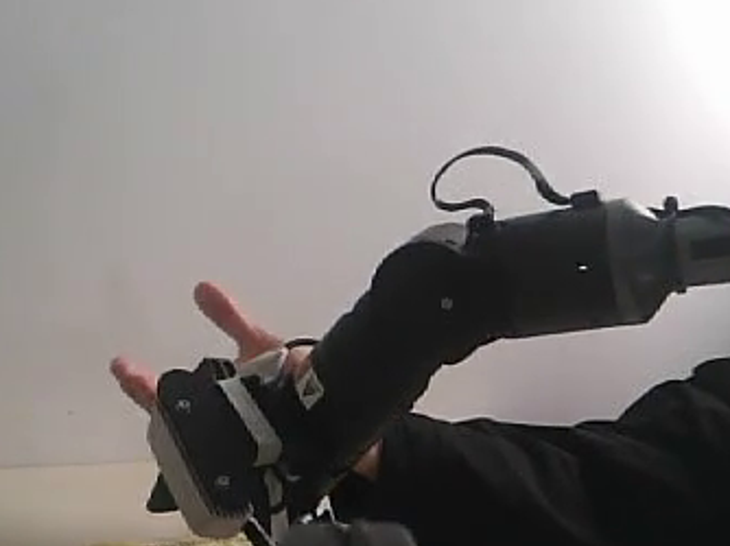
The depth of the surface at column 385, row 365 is 0.516m.
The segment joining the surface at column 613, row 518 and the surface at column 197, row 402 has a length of 0.359m.
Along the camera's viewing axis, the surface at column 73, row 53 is 0.727m out.
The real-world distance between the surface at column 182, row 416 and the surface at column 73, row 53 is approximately 0.319m.
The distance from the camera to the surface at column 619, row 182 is 1.119m.
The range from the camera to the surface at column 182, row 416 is 0.518m.
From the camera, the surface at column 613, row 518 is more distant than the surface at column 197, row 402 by 0.226m.
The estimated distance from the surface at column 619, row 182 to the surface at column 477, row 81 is 0.242m.
